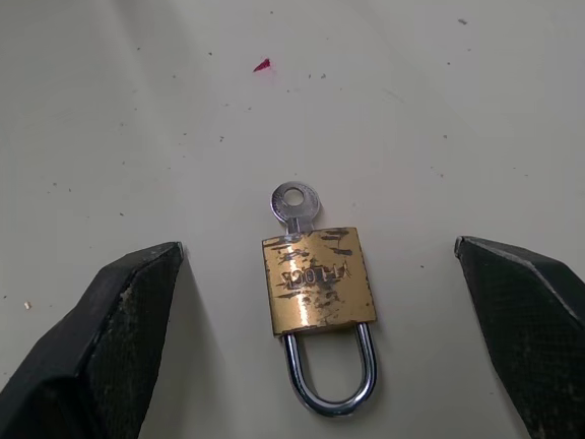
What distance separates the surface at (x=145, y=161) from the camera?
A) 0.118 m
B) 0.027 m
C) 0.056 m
A) 0.118 m
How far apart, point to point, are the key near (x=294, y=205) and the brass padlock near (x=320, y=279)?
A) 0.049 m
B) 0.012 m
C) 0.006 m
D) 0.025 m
D) 0.025 m
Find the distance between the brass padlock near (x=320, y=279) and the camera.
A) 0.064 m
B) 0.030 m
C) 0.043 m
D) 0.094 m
D) 0.094 m
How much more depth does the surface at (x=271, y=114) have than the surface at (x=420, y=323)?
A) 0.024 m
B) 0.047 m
A) 0.024 m
